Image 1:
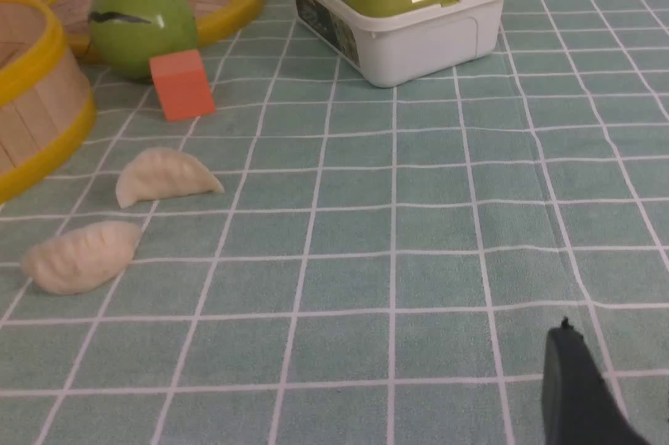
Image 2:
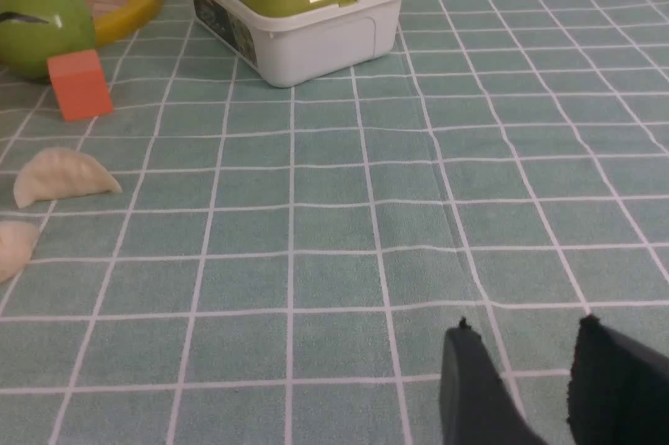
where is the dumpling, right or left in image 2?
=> Left.
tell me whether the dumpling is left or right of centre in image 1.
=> Left.
